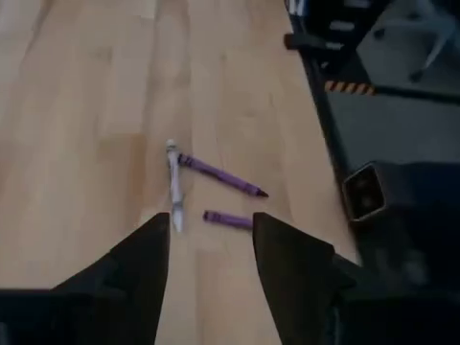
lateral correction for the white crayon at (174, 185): Left
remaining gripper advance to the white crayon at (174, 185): 16.9 cm
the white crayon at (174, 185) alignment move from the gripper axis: Left by 2.4 cm and down by 5.1 cm
